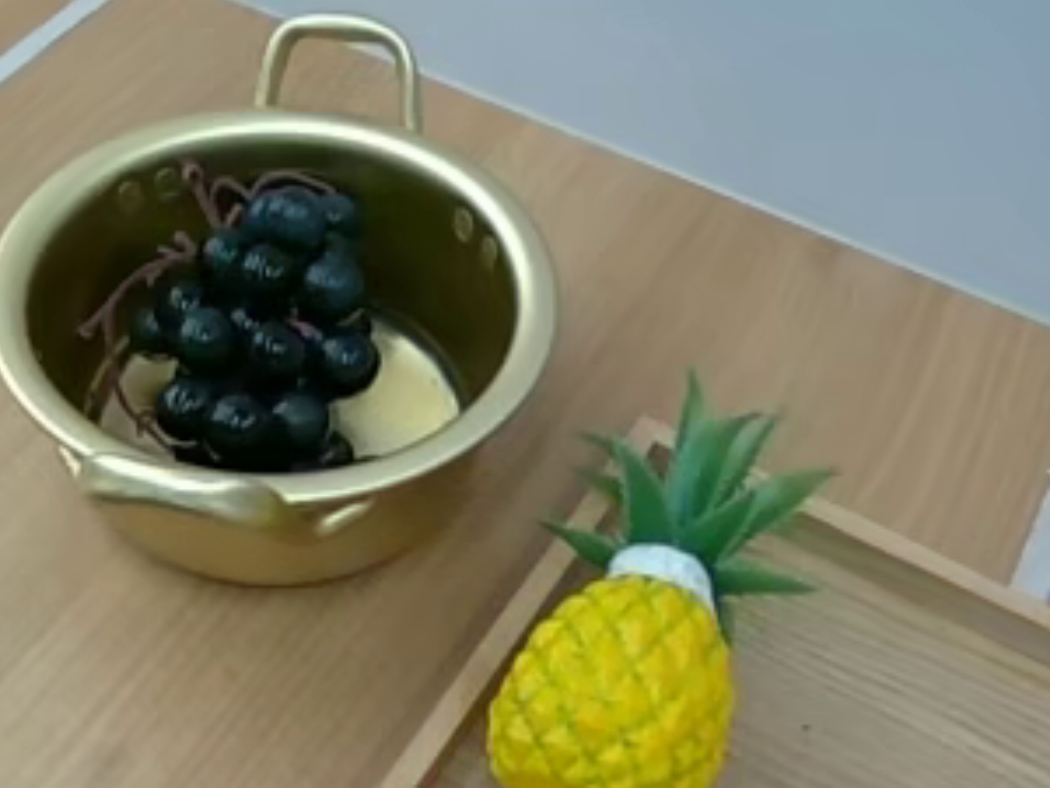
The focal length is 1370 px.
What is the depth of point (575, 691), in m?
0.326
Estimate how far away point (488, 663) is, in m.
0.377
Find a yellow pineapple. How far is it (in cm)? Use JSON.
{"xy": [610, 716], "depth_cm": 32.2}
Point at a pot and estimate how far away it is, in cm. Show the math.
Pixel: (456, 253)
Edges: (151, 128), (426, 534)
Apparent size = sqrt((426 - 151)**2 + (534 - 128)**2) = 490 px
Actual size ~ 15.8 cm
Distance = focal length * actual size / apparent size = 1370 * 15.8 / 490 = 44.2 cm
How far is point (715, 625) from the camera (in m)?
0.350
